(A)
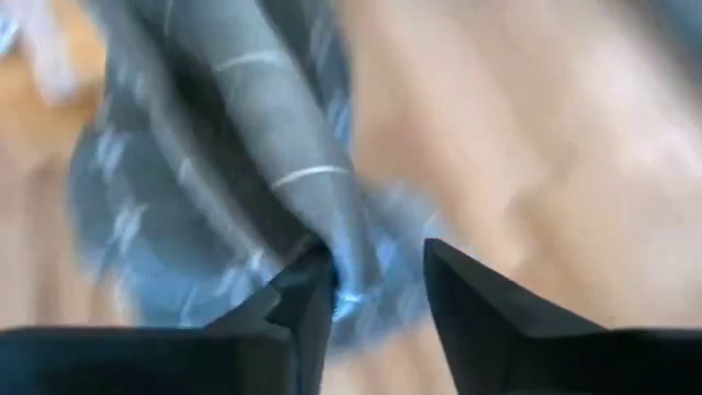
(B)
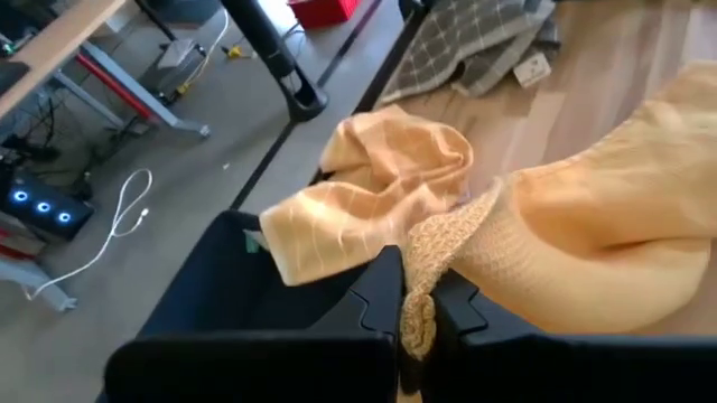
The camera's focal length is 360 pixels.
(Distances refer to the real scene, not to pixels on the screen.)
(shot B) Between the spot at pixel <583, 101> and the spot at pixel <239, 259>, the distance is 52.5 cm.
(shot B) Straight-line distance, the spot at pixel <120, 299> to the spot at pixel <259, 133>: 115.3 cm.
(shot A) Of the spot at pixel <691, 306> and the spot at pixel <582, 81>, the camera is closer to the spot at pixel <691, 306>.
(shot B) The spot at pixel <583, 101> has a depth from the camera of 50.7 cm.
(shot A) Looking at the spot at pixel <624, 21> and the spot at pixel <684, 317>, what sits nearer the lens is the spot at pixel <684, 317>.
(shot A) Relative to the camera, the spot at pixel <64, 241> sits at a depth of 24.9 cm.
